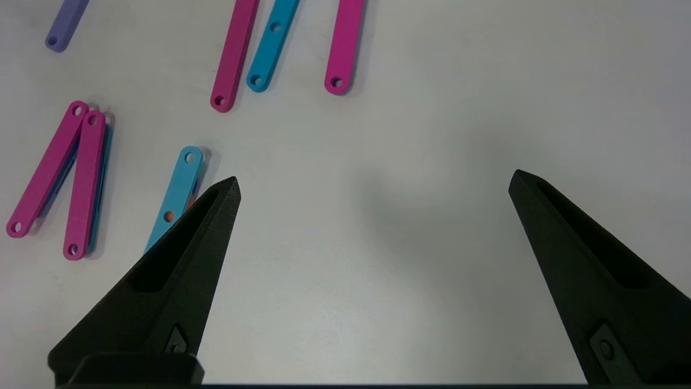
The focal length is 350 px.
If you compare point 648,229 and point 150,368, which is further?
point 648,229

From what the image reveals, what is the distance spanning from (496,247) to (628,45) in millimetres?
182

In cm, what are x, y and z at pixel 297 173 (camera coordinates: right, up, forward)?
(-4.0, 2.1, 28.1)

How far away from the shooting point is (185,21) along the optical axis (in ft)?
1.056

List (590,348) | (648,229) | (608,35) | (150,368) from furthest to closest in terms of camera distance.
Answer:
1. (608,35)
2. (648,229)
3. (590,348)
4. (150,368)

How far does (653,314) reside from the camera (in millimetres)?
68

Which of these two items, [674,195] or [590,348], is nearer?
[590,348]

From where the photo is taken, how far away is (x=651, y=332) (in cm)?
6.5

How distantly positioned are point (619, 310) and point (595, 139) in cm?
22.8

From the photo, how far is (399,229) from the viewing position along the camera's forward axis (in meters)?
0.261

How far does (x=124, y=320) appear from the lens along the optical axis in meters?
0.070

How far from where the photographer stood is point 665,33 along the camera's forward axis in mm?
257

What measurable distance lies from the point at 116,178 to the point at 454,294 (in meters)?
0.296

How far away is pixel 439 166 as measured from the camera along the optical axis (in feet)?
0.869

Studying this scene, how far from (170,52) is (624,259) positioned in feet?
1.181

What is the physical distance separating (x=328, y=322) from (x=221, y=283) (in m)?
0.089

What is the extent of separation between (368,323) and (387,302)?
0.067 ft

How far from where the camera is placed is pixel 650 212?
0.239m

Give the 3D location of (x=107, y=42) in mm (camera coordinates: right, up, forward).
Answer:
(-229, 149, 331)

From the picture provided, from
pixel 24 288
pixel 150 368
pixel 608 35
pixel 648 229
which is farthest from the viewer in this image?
pixel 24 288

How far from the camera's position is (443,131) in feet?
0.883

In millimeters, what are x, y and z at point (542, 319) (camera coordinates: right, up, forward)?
(132, -81, 237)

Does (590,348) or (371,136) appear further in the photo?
(371,136)
